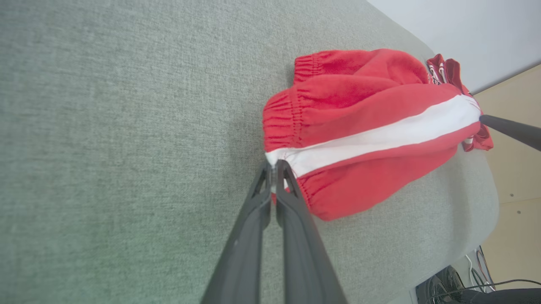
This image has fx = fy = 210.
Query: Which object has the greater depth, the surface at [161, 154] or the surface at [431, 99]?
Result: surface at [431, 99]
Query: Which object has the greater depth, the surface at [152, 285] or the surface at [413, 190]?
Result: surface at [413, 190]
Query: Which object has the greater depth, the surface at [158, 43] or the surface at [142, 286]?
Result: surface at [158, 43]
Query: what depth is the surface at [161, 166] at
Report lengths in cm.
Result: 10.7
